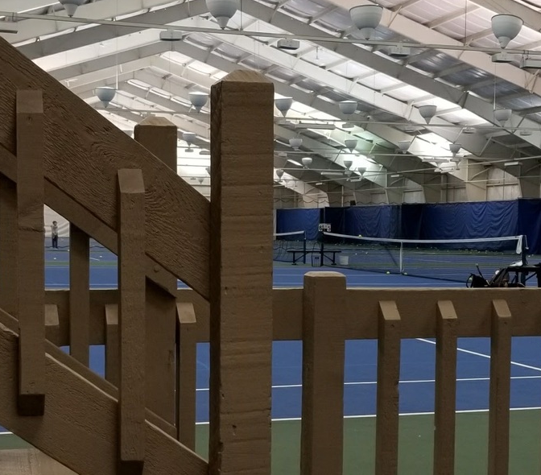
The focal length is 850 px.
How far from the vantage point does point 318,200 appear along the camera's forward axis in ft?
175

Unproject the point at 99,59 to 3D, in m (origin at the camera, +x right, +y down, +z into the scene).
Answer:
(-5.46, -5.69, 27.45)

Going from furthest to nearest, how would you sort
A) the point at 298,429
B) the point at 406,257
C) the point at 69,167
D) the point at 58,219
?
the point at 58,219 > the point at 406,257 > the point at 298,429 > the point at 69,167

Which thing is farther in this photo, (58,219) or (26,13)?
(58,219)

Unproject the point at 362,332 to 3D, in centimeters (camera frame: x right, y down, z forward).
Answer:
(26, 27, 242)

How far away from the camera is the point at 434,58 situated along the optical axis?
24162mm

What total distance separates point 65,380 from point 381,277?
60.5 ft

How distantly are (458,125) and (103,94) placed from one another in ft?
47.3

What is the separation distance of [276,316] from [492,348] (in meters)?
0.70

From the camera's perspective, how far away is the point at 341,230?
40.9 metres

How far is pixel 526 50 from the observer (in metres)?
18.8

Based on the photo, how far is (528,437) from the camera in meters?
5.28

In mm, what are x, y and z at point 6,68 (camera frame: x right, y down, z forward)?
(-485, -310, 1583)

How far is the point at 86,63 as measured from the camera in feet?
91.5

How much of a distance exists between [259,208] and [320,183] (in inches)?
1984

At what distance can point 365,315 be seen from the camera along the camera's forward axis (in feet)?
7.96

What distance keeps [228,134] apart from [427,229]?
36802mm

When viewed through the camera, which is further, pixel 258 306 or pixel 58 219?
pixel 58 219

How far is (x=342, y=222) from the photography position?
1618 inches

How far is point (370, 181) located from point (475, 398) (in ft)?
130

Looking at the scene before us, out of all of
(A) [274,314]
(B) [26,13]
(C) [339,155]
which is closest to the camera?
(A) [274,314]

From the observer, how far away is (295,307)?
237 cm

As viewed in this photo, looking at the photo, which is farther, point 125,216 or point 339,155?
point 339,155
